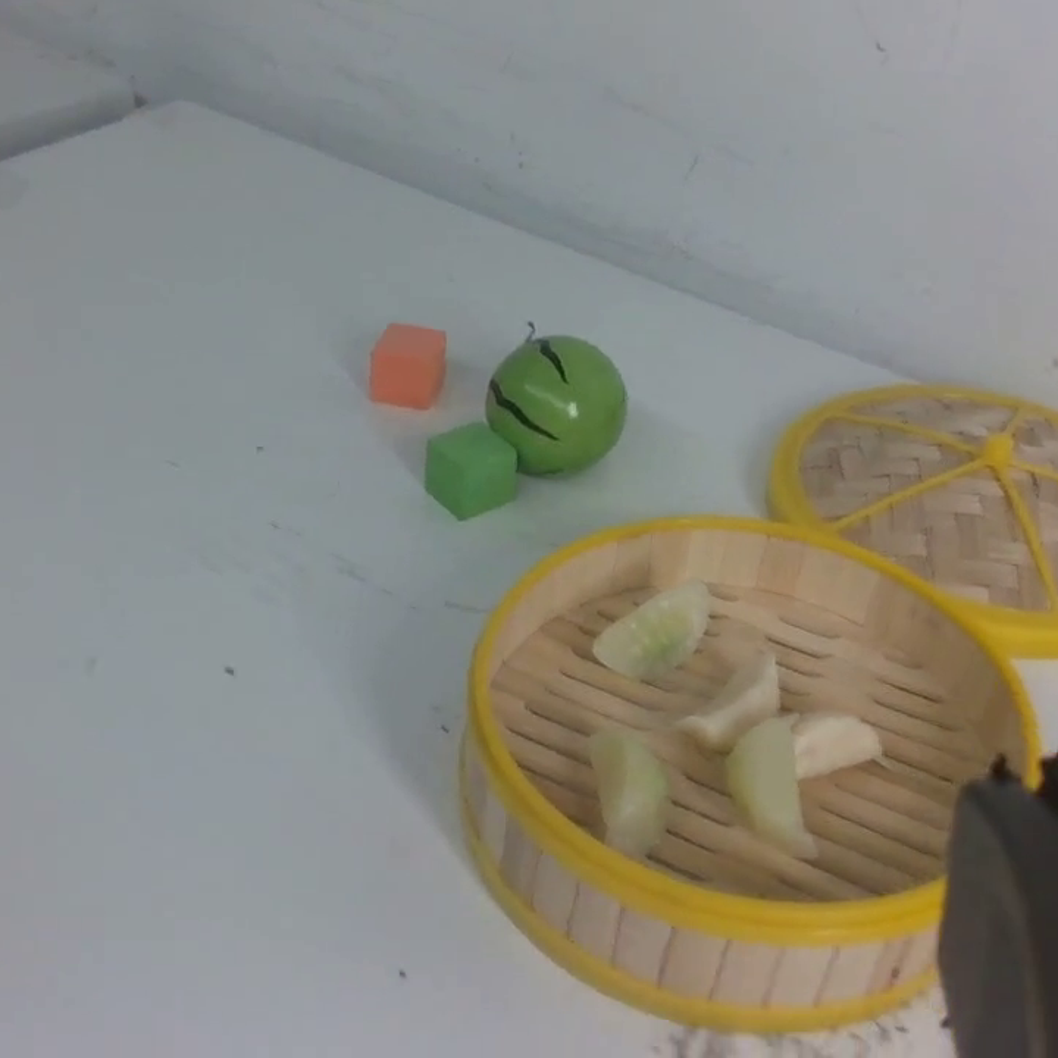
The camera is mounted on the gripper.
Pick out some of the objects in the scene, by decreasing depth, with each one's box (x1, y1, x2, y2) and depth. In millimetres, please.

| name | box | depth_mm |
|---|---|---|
| orange cube | [369, 323, 447, 410] | 762 |
| green watermelon ball | [485, 337, 627, 476] | 685 |
| green cube | [425, 422, 517, 520] | 683 |
| pale green fruit slice | [592, 582, 711, 680] | 573 |
| pale green fruit slice | [674, 649, 780, 752] | 537 |
| pale green fruit slice | [792, 713, 883, 779] | 520 |
| pale green fruit slice | [726, 717, 820, 860] | 502 |
| pale green fruit slice | [588, 730, 670, 860] | 498 |
| bamboo steamer basket | [460, 517, 1040, 1033] | 442 |

